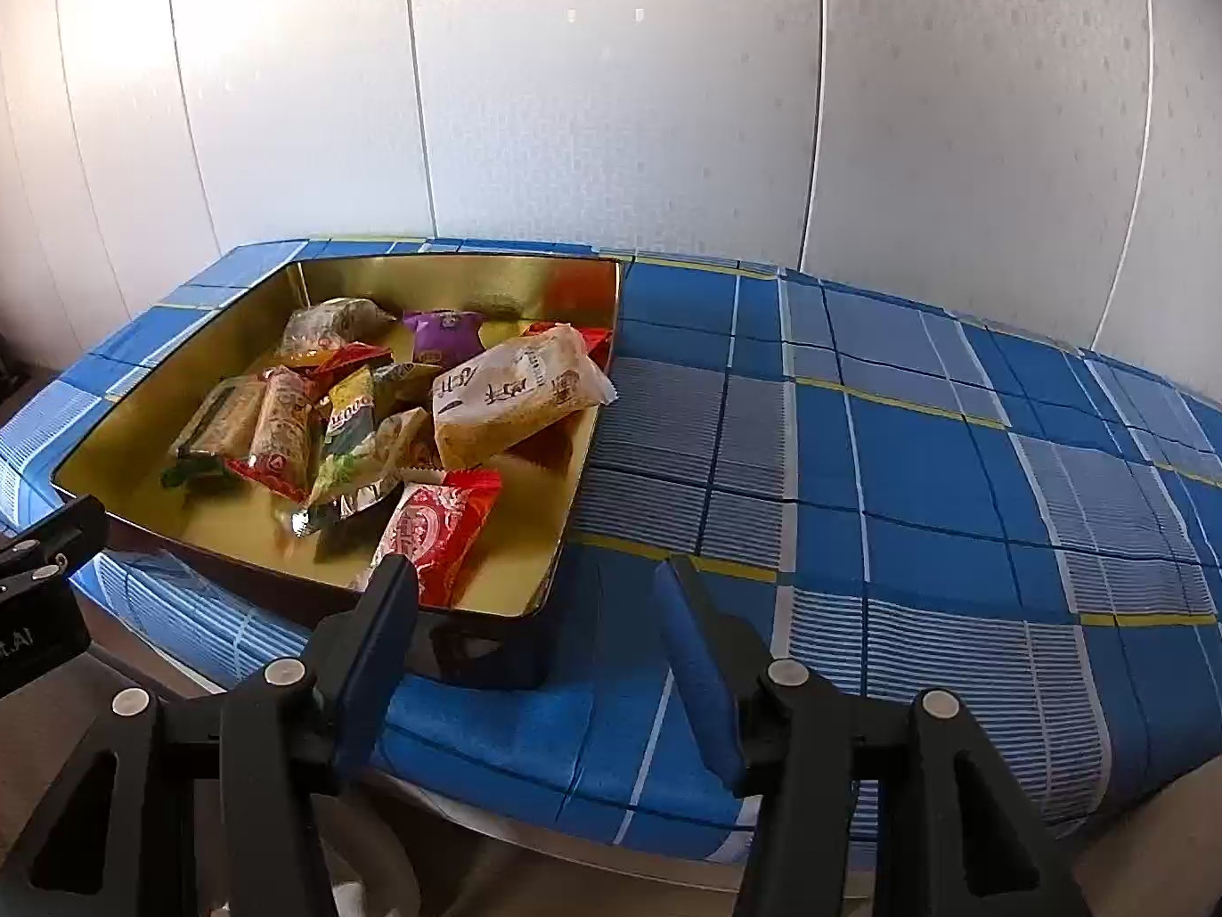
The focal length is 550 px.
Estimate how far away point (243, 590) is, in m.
0.188
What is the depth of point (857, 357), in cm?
34.3
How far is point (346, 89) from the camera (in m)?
0.506
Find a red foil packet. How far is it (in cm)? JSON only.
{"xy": [435, 522], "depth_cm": 21.4}
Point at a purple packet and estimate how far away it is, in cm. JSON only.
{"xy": [445, 338], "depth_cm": 33.7}
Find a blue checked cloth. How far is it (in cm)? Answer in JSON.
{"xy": [920, 495], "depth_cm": 23.8}
